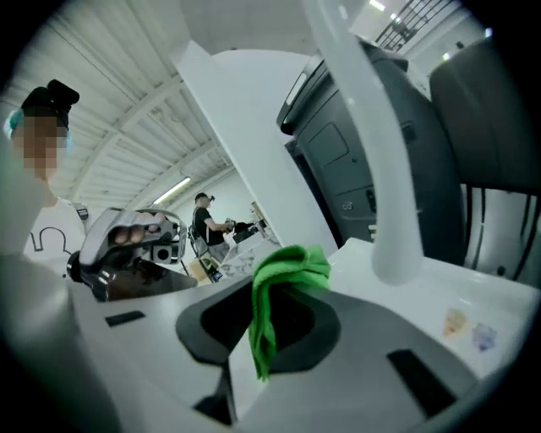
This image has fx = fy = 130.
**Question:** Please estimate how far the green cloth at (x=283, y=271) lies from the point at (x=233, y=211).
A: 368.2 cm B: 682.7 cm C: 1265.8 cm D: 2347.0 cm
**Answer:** A

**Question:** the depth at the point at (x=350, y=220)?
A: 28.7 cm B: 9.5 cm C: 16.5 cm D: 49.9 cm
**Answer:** D

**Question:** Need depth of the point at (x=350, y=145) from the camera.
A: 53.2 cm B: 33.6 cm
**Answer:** B

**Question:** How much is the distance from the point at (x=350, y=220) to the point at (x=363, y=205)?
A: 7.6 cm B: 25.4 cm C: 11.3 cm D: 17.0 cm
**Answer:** C

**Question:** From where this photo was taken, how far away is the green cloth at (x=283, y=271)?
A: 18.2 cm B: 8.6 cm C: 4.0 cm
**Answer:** B

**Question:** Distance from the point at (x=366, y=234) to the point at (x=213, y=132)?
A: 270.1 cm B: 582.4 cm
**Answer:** A

